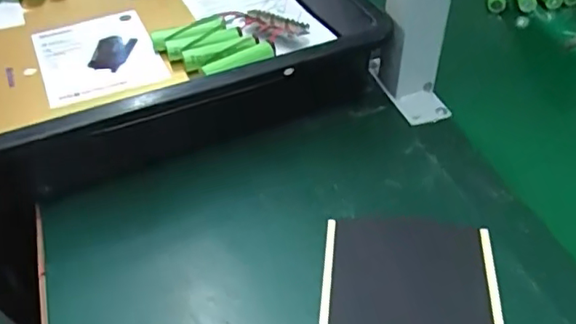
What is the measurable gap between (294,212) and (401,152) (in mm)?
108

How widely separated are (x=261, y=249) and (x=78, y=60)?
274 millimetres

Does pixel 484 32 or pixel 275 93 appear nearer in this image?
pixel 275 93

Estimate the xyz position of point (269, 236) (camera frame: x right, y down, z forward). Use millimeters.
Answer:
(-12, 49, 385)

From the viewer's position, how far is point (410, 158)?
1.474 ft

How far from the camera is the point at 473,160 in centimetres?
46.0

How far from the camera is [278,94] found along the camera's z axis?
441mm

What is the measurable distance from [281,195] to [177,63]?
0.182 m

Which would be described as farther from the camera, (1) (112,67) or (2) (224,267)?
(1) (112,67)

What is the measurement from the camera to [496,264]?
1.258ft

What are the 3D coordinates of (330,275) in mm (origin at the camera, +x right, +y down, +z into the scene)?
(28, 74, 382)

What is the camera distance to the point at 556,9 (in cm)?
62.2

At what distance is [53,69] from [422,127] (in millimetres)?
327

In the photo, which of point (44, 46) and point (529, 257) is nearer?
point (529, 257)

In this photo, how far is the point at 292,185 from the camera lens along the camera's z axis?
0.405m

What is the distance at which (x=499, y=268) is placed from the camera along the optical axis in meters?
0.382

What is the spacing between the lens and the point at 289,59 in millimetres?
418

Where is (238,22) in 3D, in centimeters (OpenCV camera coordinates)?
(-4.5, -12.5, 51.5)

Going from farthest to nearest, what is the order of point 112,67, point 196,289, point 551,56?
point 551,56 > point 112,67 > point 196,289

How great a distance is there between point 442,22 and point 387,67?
0.063 metres

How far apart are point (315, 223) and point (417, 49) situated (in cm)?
17.4

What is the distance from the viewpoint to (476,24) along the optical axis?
637mm

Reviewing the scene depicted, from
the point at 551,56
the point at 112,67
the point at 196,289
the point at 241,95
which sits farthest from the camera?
the point at 551,56
